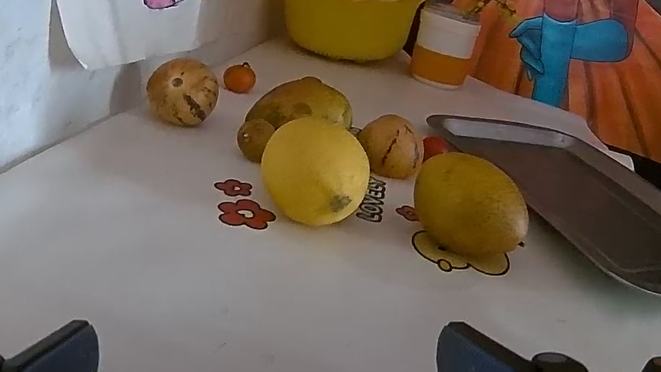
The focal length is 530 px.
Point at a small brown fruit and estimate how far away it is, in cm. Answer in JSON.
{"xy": [392, 144], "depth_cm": 34.8}
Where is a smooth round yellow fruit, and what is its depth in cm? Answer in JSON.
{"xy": [317, 170], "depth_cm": 25.8}
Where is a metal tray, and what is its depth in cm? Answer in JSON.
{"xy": [627, 225], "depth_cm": 35.6}
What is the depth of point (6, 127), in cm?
27.2
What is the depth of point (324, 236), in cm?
27.5
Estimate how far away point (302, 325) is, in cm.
20.9
